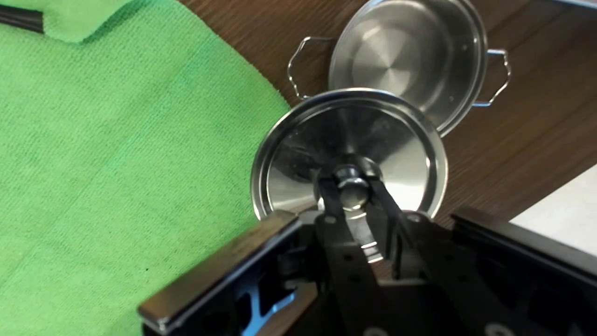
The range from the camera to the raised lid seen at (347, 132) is 0.17 m.
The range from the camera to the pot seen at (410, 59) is 0.22 m.
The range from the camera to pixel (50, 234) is 0.25 m.
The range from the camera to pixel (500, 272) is 0.11 m.
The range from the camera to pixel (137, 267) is 0.27 m.
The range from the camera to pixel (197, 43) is 0.21 m.
